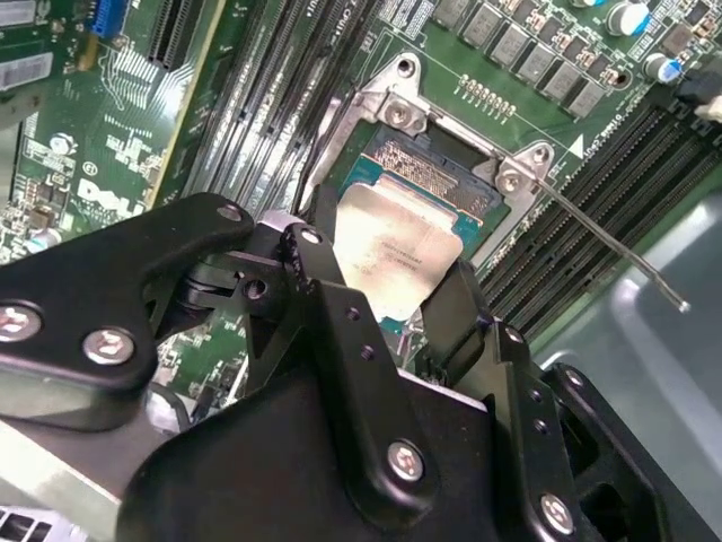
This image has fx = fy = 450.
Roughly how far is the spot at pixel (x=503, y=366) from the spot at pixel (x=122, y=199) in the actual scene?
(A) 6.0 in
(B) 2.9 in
(A) 6.0 in
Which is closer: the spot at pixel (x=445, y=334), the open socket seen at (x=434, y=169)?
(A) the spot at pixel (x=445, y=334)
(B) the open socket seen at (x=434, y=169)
(A) the spot at pixel (x=445, y=334)
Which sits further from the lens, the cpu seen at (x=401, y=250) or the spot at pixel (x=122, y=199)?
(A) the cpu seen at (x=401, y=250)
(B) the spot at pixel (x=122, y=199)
(B) the spot at pixel (x=122, y=199)
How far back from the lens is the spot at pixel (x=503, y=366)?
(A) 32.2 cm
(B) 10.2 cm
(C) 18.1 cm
(B) 10.2 cm
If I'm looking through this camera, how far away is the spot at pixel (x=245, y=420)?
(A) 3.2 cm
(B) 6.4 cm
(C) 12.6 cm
(B) 6.4 cm
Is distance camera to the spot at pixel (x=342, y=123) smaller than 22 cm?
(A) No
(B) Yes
(B) Yes
